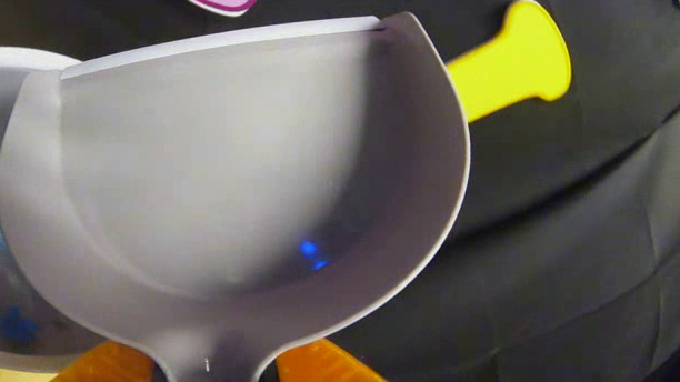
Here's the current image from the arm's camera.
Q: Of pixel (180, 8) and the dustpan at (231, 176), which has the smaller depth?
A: The dustpan at (231, 176).
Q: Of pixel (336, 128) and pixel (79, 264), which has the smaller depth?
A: Pixel (79, 264).
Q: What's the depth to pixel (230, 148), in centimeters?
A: Around 14.1 cm.
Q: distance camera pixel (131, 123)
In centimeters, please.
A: Around 13.2 cm.
